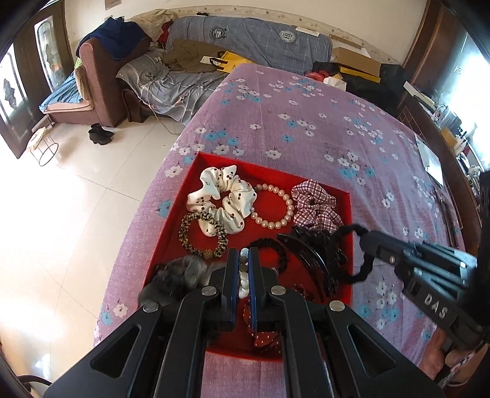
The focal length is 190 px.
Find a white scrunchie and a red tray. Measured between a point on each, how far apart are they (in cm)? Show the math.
White scrunchie: at (216, 180), depth ≈ 23.5 cm
Red tray: at (235, 343), depth ≈ 16.8 cm
Gap across the image ≈ 18.7 cm
Depth gap = 23.5 − 16.8 = 6.7 cm
Distance = √(gap across the image² + depth gap²) = √(18.7² + 6.7²) = 19.9 cm
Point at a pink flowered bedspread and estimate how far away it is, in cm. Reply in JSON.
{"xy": [283, 120], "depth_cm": 37.6}
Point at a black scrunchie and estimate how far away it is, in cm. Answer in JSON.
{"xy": [264, 242], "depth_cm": 23.3}
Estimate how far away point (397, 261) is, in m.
0.105
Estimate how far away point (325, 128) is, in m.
0.387
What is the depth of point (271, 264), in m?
0.224
